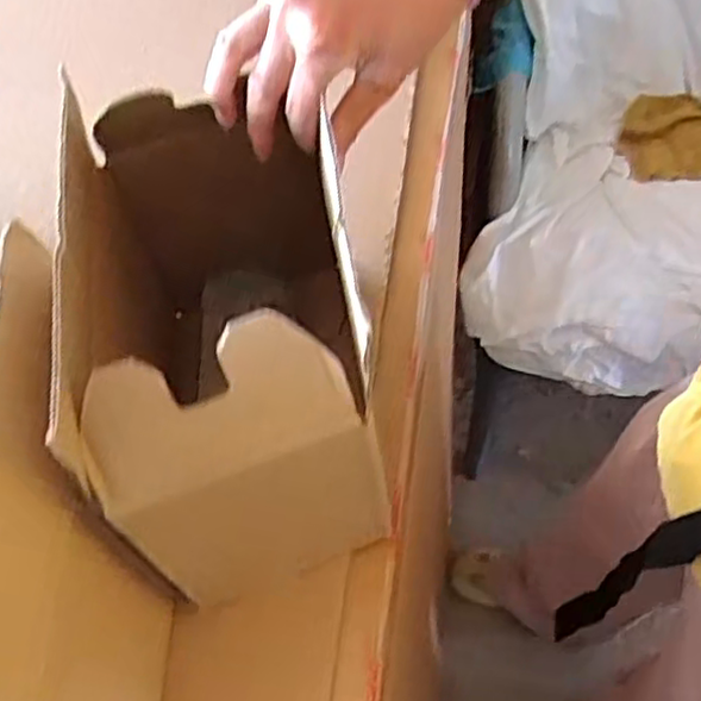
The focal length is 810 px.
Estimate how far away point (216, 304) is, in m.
0.405
